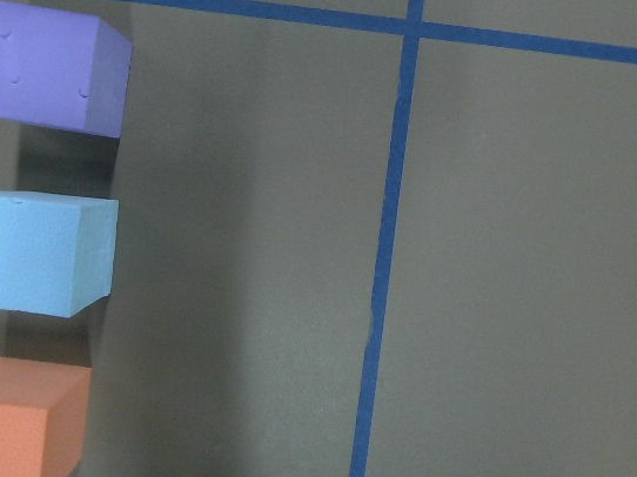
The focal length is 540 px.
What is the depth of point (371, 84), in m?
0.346
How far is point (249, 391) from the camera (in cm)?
35.1
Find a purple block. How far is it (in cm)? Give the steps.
Location: (51, 66)
Edge pixels: (43, 125), (61, 11)
Size in pixels = sqrt((61 - 43)**2 + (125 - 11)**2) = 115 px
Actual size ~ 5.9 cm
Distance = focal length * actual size / size in pixels = 540 * 5.9 / 115 = 27.7 cm
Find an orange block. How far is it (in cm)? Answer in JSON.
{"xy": [12, 418], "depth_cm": 27.7}
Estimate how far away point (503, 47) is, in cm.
34.7
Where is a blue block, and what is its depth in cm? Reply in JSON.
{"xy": [40, 248], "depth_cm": 27.8}
